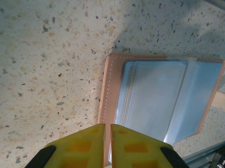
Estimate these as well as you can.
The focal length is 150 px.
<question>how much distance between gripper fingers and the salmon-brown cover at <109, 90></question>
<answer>around 1.1 inches</answer>
